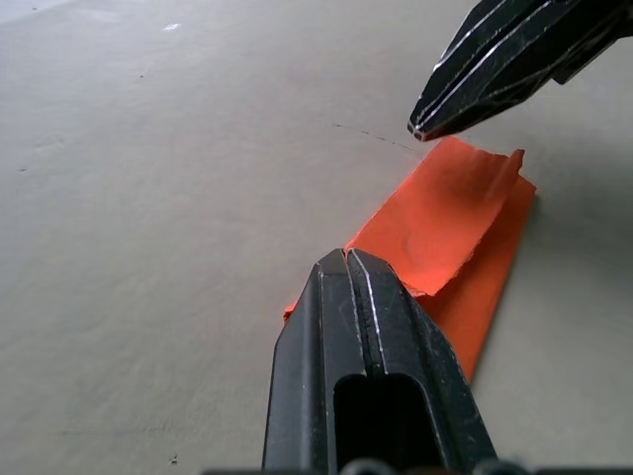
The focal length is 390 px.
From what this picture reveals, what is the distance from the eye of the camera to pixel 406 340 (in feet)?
0.205

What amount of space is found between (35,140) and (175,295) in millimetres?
77

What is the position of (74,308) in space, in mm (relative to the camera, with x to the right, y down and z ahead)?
(-56, 17, 90)

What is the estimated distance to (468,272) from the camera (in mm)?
113

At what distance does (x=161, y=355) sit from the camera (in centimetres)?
8.6

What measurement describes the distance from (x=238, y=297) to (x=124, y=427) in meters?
0.036

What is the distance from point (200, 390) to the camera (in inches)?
3.25

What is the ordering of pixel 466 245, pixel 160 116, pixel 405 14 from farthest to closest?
pixel 405 14
pixel 160 116
pixel 466 245

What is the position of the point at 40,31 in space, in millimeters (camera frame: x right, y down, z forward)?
(-116, -85, 161)

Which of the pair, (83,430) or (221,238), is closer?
(83,430)

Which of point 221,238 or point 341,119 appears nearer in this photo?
point 221,238

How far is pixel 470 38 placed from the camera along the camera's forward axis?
0.373 feet

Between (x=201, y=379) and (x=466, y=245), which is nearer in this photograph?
(x=201, y=379)

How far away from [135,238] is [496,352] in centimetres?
10.0

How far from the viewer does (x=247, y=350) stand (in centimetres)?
8.9

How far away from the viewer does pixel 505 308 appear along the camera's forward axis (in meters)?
0.109

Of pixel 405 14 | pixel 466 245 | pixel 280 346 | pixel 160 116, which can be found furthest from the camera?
pixel 405 14

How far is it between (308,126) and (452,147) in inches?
2.16

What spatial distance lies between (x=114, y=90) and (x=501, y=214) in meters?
0.147

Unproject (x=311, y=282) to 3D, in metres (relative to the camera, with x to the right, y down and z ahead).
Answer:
(-0.001, 0.010, 0.082)

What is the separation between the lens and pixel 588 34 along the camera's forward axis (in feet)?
0.354

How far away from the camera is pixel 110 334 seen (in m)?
0.087

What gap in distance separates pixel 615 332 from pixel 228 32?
0.630 ft
